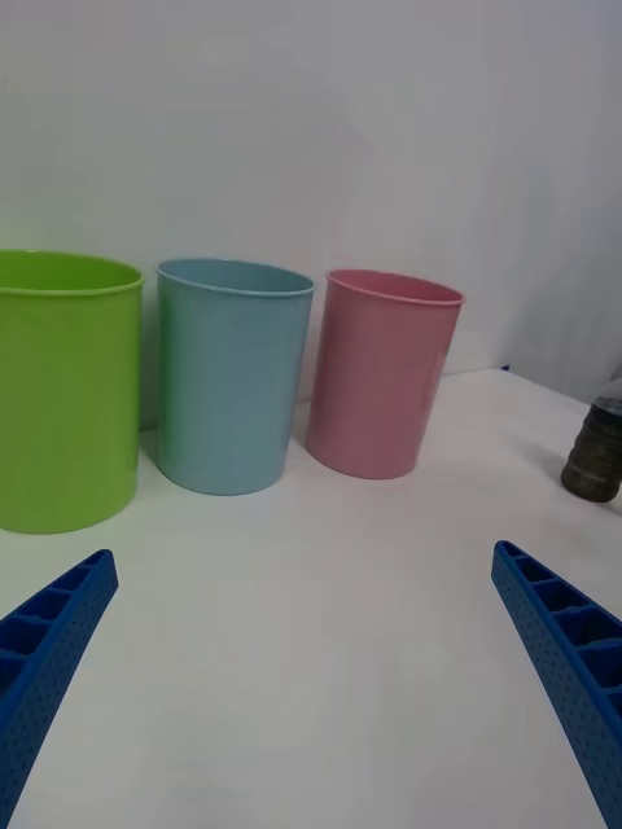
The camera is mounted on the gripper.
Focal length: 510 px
**Splitting the image down the middle and listing items per half, on which half's list, left or right, does the bottle at (x=595, y=464) not appear?
A) right
B) left**
B)

**A puck slides from the bottle at (x=595, y=464) horizontally toward the left border of the image. Will it go over the image's central vertical line?
A) yes
B) no**
A)

